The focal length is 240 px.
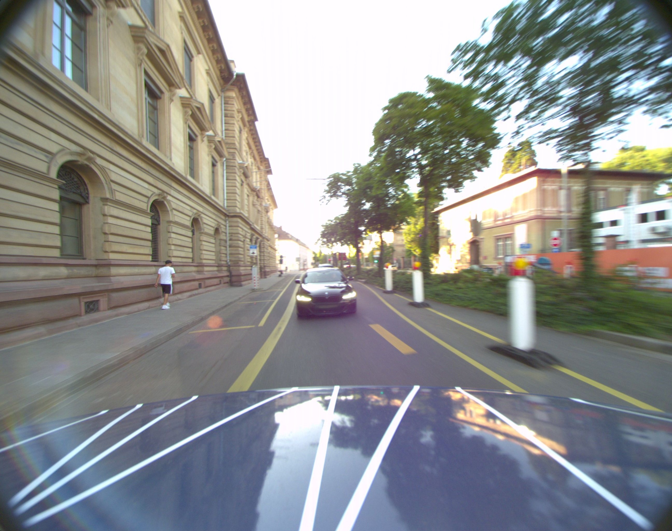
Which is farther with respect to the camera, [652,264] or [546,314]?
[652,264]

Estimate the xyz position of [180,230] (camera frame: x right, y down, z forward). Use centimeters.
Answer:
(-750, -180, 1124)

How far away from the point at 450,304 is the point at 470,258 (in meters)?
28.5

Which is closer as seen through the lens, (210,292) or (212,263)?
(210,292)

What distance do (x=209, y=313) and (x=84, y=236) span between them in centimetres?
411

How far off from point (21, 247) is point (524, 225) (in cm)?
3286

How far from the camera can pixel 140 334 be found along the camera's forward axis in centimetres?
590

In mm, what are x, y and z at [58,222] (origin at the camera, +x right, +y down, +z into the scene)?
(-6846, -1121, 5796)

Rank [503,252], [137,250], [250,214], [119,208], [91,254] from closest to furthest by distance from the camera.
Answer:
[91,254]
[119,208]
[137,250]
[250,214]
[503,252]

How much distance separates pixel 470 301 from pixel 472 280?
215 cm

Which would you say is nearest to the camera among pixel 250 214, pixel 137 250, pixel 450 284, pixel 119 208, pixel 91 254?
pixel 91 254

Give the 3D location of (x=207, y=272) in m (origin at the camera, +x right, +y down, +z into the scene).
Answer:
(-7.84, 0.26, 14.22)

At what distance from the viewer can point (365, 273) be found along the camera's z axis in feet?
78.0

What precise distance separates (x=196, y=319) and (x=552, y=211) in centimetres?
3130

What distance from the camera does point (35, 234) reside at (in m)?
5.09

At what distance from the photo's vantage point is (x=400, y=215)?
53.7ft

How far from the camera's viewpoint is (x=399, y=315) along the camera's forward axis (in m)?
7.35

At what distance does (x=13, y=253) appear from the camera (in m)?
4.70

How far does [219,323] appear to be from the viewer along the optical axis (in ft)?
24.6

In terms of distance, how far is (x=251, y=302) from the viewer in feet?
38.5

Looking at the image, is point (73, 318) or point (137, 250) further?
point (137, 250)

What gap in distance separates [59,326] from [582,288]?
38.2 ft

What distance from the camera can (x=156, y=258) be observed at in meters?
10.1
